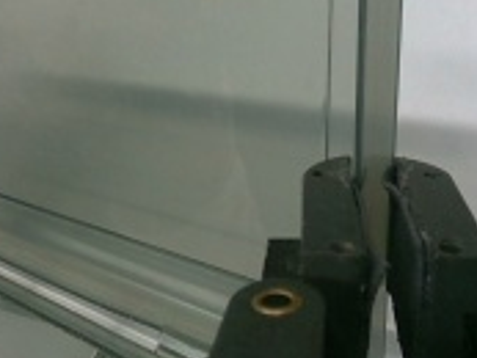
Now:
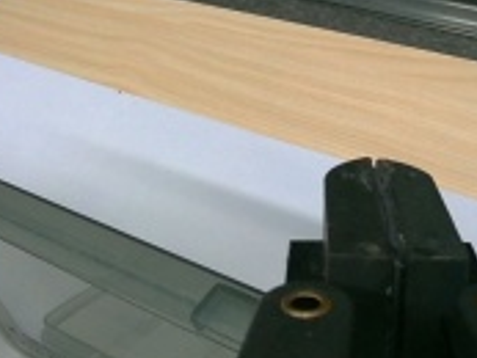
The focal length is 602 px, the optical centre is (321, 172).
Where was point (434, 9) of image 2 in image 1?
out of view
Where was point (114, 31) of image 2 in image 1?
out of view
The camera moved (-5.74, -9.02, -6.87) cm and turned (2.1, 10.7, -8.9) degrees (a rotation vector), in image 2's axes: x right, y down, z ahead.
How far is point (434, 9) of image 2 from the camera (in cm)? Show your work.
Match in image 1: out of view, so can't triangulate
Depth by eye ≈ 124.8 cm
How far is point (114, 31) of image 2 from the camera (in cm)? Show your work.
Match in image 1: out of view, so can't triangulate
Depth by eye ≈ 43.9 cm
